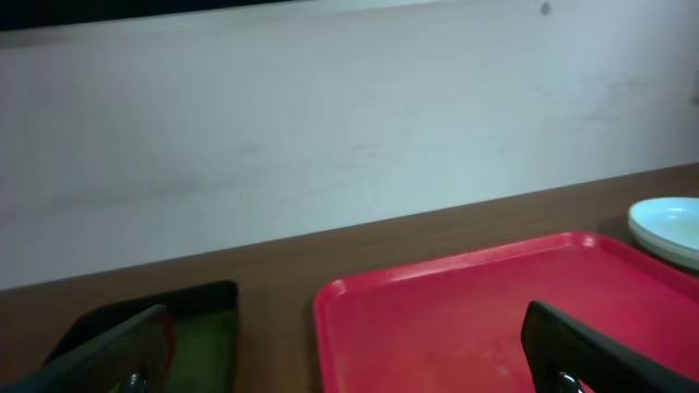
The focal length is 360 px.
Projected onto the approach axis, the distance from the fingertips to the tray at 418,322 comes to 226 millimetres.
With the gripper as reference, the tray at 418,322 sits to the right.
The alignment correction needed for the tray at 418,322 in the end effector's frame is 78 millimetres to the right and 230 millimetres down.
